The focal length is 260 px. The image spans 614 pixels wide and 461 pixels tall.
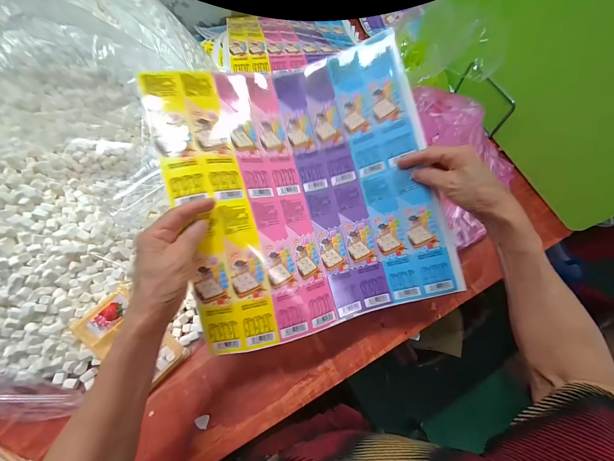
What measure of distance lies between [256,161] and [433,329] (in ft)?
2.571

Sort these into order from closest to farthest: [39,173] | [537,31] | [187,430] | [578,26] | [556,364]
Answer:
[556,364] < [187,430] < [39,173] < [578,26] < [537,31]

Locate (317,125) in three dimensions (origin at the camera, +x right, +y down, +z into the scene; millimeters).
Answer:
(15, -148, 366)

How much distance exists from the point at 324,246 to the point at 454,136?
0.294m

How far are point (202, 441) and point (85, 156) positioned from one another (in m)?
0.472

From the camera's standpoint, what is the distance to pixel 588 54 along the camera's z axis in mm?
501

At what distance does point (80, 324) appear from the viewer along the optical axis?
356mm

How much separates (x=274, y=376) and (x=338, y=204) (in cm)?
26.1

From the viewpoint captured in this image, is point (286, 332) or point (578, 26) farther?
point (578, 26)

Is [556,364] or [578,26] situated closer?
[556,364]

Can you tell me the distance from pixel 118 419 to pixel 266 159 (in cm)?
30.2

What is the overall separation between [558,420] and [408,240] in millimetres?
207

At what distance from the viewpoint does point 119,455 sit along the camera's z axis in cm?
23.2

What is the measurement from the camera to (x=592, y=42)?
491 millimetres

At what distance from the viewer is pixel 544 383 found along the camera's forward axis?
0.276 metres

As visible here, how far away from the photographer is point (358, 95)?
1.171 feet

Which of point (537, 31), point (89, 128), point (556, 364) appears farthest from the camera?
point (537, 31)

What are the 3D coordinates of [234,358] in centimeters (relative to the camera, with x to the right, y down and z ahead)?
(-10.6, 18.7, 38.4)

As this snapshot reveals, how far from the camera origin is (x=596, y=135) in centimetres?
51.3

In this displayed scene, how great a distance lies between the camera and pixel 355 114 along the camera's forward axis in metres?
0.358

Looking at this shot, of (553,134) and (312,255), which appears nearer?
(312,255)

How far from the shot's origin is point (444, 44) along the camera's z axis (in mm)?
515

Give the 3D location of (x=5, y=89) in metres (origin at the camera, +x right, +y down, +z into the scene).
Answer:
(-0.458, -0.215, 0.398)
